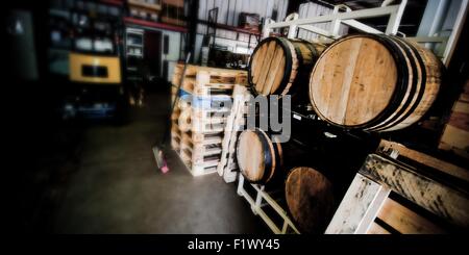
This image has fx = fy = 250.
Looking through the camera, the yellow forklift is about 4.7 meters away.
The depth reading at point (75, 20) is 4.3 meters.
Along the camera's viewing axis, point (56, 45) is 4.4 meters out.
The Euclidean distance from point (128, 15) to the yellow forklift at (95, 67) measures 1.2 meters.
